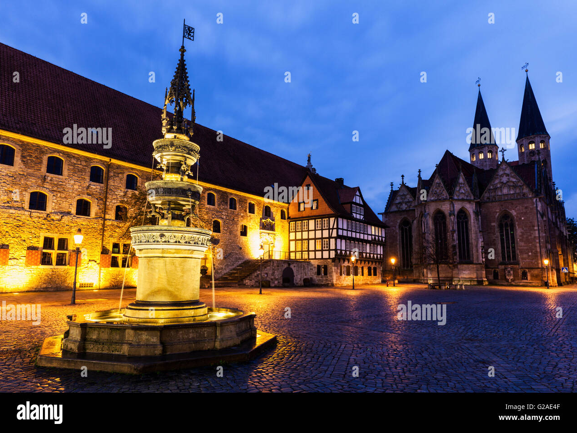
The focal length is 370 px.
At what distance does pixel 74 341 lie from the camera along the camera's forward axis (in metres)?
6.13

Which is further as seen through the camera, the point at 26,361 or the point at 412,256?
the point at 412,256

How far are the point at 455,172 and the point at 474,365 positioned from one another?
46.8 metres

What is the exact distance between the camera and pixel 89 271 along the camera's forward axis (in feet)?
77.2

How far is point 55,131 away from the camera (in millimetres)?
23257

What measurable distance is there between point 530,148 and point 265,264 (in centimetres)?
5709

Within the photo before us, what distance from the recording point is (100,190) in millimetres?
24820

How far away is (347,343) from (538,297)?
68.2 feet

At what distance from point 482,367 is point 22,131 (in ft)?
82.7

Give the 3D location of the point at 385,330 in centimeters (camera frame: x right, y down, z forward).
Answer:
(258, 302, 968)

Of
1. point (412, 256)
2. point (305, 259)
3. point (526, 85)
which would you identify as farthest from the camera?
point (526, 85)

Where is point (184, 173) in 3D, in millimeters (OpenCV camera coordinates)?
(-2251, -928, 7932)

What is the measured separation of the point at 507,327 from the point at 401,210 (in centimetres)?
4697

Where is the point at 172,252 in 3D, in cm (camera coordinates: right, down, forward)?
(-218, 67, 683)

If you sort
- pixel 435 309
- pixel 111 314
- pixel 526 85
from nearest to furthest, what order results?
pixel 111 314
pixel 435 309
pixel 526 85

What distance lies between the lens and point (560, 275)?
46.3 m

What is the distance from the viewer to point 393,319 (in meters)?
11.9

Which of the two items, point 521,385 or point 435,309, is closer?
point 521,385

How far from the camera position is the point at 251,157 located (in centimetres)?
4059

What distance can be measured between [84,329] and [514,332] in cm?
988

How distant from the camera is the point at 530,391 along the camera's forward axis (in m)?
4.73

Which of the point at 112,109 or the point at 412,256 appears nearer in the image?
the point at 112,109

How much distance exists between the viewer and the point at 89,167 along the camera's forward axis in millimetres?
24461
